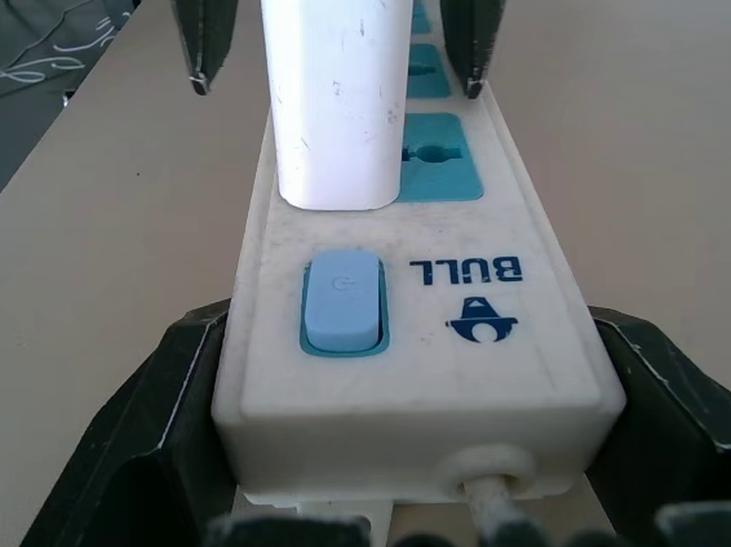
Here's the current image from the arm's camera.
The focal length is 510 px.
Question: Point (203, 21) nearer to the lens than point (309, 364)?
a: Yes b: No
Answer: b

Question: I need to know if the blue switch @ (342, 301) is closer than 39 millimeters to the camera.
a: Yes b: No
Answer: b

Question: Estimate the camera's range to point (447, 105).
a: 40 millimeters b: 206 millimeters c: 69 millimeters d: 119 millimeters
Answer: d

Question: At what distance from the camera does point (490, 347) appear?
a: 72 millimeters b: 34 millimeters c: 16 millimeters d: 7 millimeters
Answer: a

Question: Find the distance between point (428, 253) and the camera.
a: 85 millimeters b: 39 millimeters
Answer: a

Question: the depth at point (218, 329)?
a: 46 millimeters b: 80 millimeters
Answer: b

